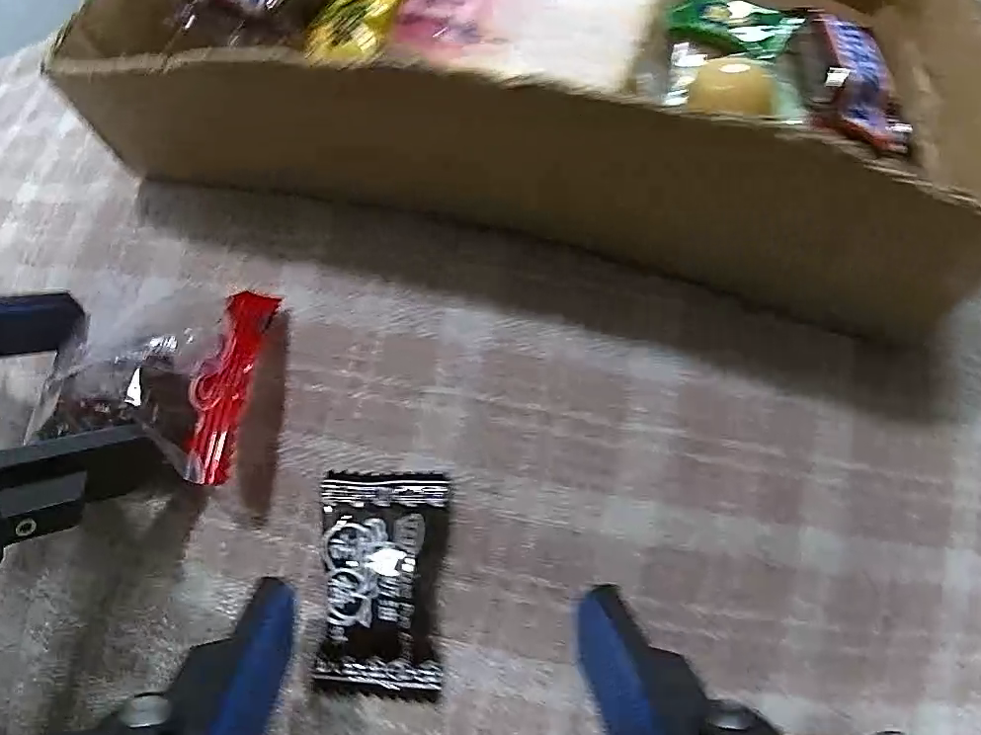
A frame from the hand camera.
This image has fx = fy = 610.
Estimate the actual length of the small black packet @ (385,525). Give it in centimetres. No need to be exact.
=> 5 cm
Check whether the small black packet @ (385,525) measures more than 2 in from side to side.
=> No
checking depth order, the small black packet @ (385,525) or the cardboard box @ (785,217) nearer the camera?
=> The cardboard box
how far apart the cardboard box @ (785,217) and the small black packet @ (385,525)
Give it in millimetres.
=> 105 mm
